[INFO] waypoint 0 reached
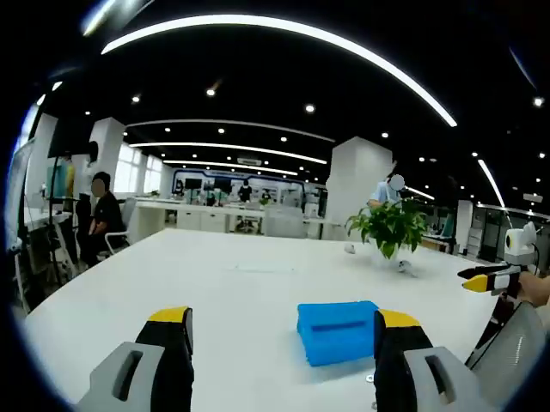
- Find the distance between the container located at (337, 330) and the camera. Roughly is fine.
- 1 foot
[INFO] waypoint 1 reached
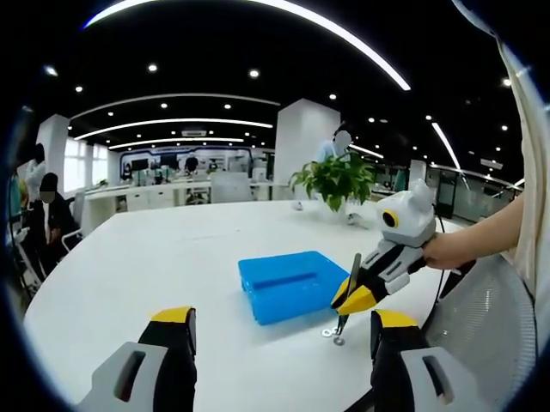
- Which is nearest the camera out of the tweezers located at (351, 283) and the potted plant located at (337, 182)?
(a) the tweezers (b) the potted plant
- (a)
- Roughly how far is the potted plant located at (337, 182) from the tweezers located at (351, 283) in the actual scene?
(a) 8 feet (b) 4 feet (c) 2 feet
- (c)
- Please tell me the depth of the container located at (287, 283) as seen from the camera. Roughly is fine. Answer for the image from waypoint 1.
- 1 foot
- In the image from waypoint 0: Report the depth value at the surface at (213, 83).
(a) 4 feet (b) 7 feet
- (b)
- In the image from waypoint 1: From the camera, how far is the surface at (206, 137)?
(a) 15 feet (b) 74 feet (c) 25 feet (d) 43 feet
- (a)
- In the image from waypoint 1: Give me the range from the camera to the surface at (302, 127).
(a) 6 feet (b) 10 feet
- (b)
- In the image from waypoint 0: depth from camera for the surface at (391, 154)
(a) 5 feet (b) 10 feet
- (b)
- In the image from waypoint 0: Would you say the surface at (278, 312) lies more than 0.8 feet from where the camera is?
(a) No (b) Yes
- (b)
